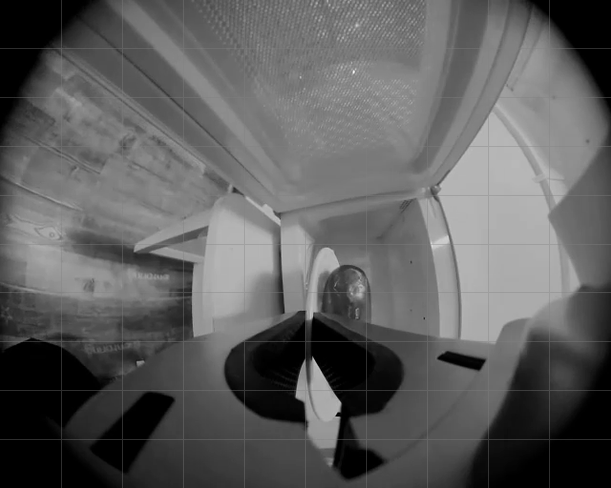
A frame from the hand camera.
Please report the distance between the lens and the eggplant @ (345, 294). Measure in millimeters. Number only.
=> 122
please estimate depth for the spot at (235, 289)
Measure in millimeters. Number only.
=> 125
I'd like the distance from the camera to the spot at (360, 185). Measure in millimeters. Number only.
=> 154
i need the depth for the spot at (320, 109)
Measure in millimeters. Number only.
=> 71
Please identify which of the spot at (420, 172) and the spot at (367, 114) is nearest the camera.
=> spot at (367, 114)
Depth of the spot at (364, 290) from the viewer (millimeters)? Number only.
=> 125
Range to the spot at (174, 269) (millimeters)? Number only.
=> 368
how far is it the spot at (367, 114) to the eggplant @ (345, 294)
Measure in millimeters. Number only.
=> 141
